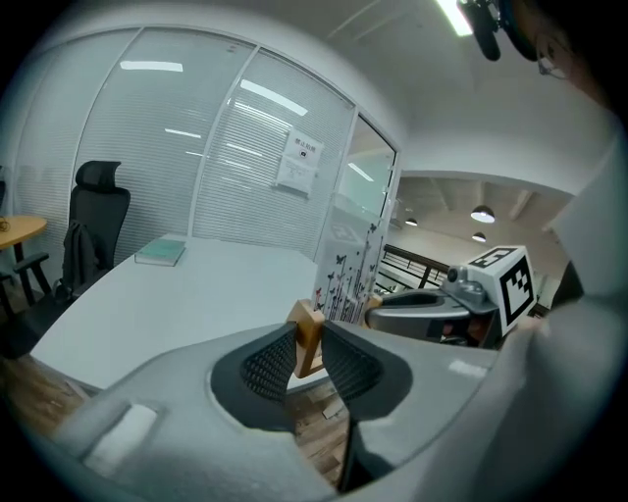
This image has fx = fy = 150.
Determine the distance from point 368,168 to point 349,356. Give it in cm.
203.1 cm.
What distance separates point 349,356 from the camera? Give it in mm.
75 mm.
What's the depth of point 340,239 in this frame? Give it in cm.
11.4 cm.
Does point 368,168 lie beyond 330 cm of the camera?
No.
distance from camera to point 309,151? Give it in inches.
45.1 in.
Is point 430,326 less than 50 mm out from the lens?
No.
